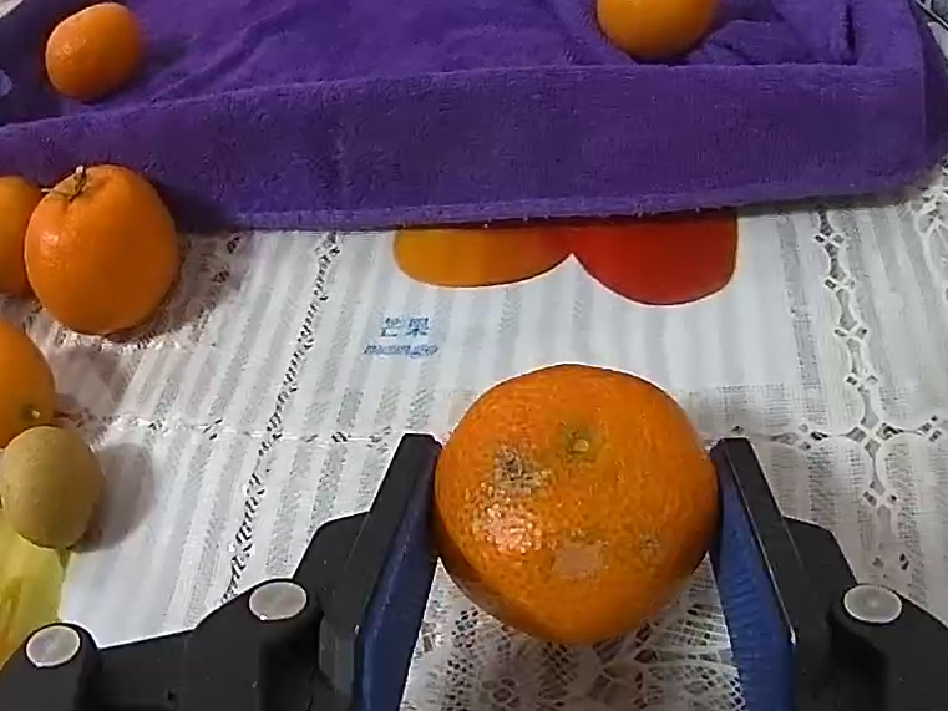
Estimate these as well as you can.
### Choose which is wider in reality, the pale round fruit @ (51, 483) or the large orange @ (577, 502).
the large orange

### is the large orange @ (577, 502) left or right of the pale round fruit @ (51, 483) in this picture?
right

